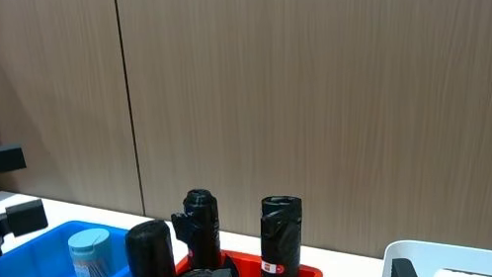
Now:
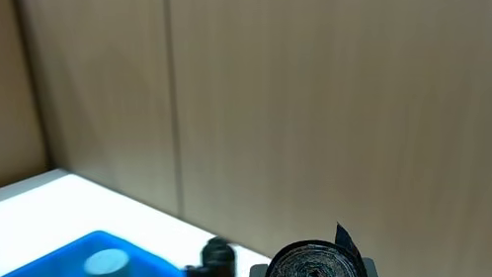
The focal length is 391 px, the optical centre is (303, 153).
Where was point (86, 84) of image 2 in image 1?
[36, 98]
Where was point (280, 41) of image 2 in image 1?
[227, 34]
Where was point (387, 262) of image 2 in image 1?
[338, 211]
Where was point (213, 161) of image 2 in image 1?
[174, 151]
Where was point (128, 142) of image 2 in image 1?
[85, 149]
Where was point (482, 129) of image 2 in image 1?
[396, 83]
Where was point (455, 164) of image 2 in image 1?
[380, 115]
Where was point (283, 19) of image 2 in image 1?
[228, 15]
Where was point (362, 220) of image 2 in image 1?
[312, 178]
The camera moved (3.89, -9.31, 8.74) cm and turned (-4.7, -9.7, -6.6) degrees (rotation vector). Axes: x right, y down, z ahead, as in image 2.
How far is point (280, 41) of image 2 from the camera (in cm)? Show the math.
Same point in image 1: (227, 34)
Lens distortion: small
Corrected for the turn = (227, 34) rotated by (4.7, 9.7, 6.6) degrees = (309, -4)
Parallax in y = -4 - 41 = -45 px
Pixels from centre = -4 - 153 = -157 px
Depth = (focal length * move down - pixels from centre * move ahead) / parallax = (391 * (-9.31) - (-157) * 8.74) / (-45) = (-3640.21 - (-1372.18)) / (-45) = -2268.03 / (-45) = 50.4 cm
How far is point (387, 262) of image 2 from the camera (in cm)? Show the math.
Same point in image 1: (338, 211)
Lens distortion: small
Corrected for the turn = (338, 211) rotated by (4.7, 9.7, 6.6) degrees = (400, 187)
Parallax in y = 187 - 262 = -75 px
Pixels from centre = 187 - 153 = 34 px
Depth = (focal length * move down - pixels from centre * move ahead) / parallax = (391 * (-9.31) - 34 * 8.74) / (-75) = (-3640.21 - 297.16) / (-75) = -3937.37 / (-75) = 52.5 cm
